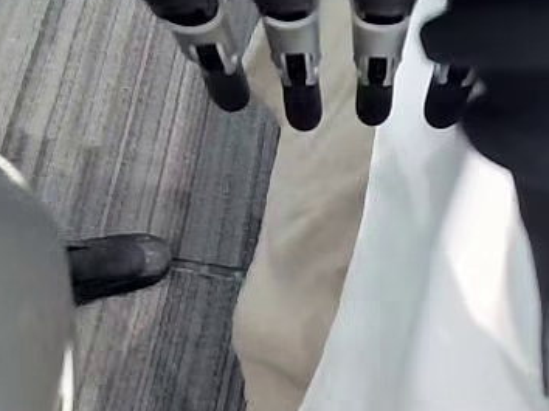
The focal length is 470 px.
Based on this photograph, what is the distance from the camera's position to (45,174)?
0.553 metres

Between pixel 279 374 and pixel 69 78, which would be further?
pixel 69 78

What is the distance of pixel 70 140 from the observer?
56.6 centimetres

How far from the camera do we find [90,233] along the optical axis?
54.9 cm

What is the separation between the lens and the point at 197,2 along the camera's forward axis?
110 millimetres

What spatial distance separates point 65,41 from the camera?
590mm

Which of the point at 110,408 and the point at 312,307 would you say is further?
the point at 110,408

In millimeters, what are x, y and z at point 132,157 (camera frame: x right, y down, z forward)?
(-163, -57, 575)

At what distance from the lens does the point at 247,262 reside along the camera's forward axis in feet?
1.877

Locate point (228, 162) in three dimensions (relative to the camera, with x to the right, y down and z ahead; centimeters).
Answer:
(-5.5, -5.4, 59.6)

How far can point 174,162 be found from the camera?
1.913ft

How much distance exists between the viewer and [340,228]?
0.228m

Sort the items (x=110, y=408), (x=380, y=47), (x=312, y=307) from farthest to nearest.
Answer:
1. (x=110, y=408)
2. (x=312, y=307)
3. (x=380, y=47)

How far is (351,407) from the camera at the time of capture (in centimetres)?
15.3

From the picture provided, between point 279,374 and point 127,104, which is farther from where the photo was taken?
point 127,104

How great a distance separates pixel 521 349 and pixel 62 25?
619 millimetres

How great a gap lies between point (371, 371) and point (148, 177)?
0.466 m

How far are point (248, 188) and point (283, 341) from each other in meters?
0.342

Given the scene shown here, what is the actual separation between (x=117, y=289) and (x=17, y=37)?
0.312 meters

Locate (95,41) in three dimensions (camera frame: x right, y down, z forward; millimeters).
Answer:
(-213, -199, 597)

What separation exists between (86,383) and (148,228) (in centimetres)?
16.8

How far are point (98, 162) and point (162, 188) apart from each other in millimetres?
74

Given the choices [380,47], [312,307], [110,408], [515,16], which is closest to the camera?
[515,16]
